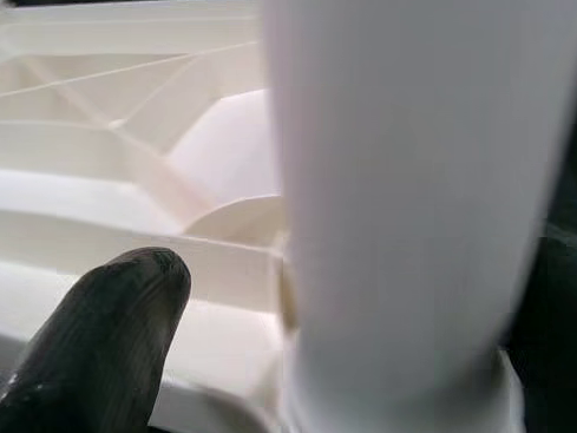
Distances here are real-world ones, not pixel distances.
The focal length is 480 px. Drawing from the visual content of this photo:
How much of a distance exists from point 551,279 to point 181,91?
0.234 meters

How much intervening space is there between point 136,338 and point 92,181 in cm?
16.4

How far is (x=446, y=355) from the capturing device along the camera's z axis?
0.061 meters

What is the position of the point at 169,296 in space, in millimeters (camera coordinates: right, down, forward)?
(-21, 14, 84)

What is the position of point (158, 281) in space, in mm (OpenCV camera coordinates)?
(-22, 11, 80)

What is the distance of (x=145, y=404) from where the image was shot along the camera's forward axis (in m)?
0.071

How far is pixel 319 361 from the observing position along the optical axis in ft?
0.222

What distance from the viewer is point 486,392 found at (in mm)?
68

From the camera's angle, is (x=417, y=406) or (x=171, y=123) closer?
(x=417, y=406)

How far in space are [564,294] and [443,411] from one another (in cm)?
2.4

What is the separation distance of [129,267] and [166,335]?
15mm

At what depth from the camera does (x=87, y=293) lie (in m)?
0.069

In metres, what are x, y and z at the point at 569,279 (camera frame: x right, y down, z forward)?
(0.040, 0.009, 0.068)

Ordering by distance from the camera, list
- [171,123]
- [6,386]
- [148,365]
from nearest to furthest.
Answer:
[6,386]
[148,365]
[171,123]

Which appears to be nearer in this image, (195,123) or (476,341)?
(476,341)

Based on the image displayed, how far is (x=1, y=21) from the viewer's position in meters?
0.385

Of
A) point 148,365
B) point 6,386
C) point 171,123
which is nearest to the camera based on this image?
point 6,386

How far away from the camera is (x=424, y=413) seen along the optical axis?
6.6 cm

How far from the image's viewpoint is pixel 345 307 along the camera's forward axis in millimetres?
61

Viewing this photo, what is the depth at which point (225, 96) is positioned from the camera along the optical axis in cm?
28.5
